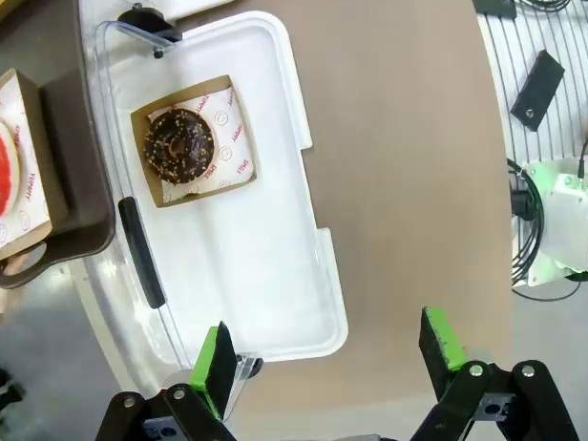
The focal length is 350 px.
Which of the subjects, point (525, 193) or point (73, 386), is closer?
point (525, 193)

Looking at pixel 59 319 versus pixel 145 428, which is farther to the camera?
pixel 59 319

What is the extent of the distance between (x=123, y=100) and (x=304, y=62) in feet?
0.795

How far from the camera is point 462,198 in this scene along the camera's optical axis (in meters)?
0.409

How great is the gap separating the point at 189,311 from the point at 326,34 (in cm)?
42.3

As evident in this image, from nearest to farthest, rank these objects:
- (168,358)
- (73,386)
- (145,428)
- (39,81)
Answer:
1. (145,428)
2. (39,81)
3. (168,358)
4. (73,386)

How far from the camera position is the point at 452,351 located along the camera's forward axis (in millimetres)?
105

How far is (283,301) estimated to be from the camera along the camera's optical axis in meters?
0.463

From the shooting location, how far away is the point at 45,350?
5.669 feet

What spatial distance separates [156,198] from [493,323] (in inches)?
20.09

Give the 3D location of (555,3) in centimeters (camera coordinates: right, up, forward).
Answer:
(47.8, 40.1, 40.8)

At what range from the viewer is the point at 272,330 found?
47.5 centimetres

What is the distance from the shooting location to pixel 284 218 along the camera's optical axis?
1.429ft

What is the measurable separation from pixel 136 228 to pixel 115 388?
1995mm

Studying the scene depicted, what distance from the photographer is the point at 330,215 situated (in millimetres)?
434

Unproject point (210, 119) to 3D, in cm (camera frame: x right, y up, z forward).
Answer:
(-10.3, 12.4, 40.7)

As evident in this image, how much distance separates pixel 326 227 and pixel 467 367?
0.346m

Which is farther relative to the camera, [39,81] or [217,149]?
[217,149]

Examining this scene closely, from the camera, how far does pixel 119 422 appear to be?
0.262 ft

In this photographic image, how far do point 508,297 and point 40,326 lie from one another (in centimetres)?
232.7

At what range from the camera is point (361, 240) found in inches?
17.19

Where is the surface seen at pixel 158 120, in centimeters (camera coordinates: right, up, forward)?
(-16.8, 12.5, 39.9)

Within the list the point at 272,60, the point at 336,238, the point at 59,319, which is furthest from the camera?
the point at 59,319
